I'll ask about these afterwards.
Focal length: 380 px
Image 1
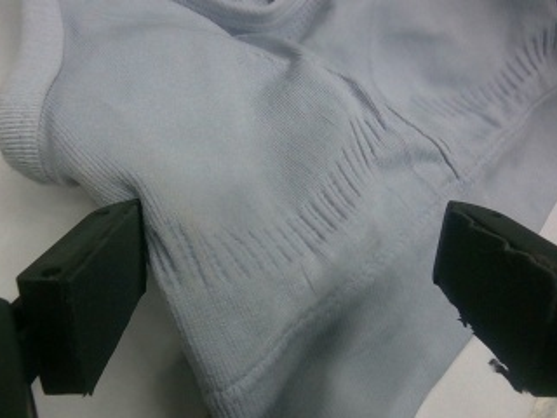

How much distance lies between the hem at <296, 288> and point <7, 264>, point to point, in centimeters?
10.3 centimeters
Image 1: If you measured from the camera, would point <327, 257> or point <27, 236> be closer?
point <27, 236>
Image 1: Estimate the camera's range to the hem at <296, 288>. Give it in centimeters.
14.4 centimeters
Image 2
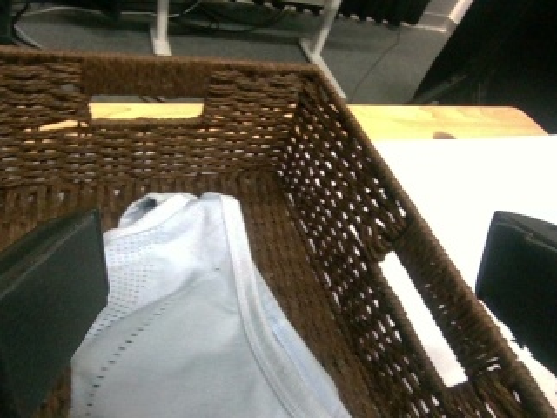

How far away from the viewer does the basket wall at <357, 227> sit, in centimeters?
26.4 centimeters
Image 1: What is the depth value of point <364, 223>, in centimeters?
17.7 centimeters
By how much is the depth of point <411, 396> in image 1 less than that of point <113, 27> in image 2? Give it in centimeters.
144.1 centimeters
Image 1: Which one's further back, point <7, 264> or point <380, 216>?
point <380, 216>
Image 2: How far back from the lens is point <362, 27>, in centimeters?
235.8 centimeters
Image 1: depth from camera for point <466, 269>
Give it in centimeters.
9.3 centimeters
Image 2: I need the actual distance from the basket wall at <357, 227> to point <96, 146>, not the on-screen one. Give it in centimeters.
19.9 centimeters
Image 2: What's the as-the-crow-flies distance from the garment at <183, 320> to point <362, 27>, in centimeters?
252.3 centimeters
